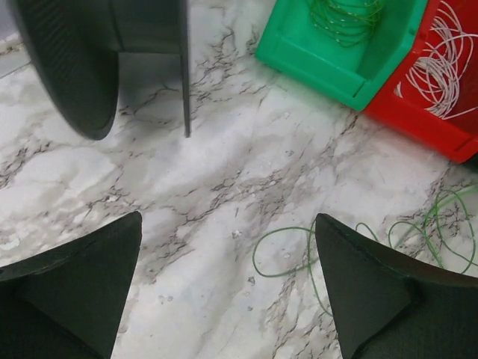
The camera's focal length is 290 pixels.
The fingertips would draw even with the marble at pixel 276,155 after a forward move of 13 centimeters.
I need to move sideways to line up with the marble at pixel 276,155, and the move is 4 centimeters right.
